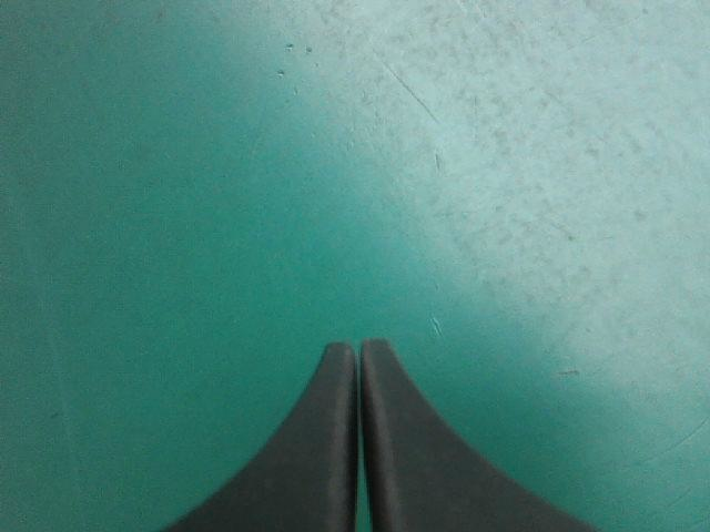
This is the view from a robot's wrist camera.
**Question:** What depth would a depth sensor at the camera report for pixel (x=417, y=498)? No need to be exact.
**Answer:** 64mm.

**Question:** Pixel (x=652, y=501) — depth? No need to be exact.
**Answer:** 197mm.

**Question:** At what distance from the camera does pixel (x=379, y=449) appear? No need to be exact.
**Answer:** 78mm.

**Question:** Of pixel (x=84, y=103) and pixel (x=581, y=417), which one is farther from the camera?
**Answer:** Pixel (x=84, y=103).

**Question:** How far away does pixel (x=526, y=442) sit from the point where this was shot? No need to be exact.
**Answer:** 211mm.

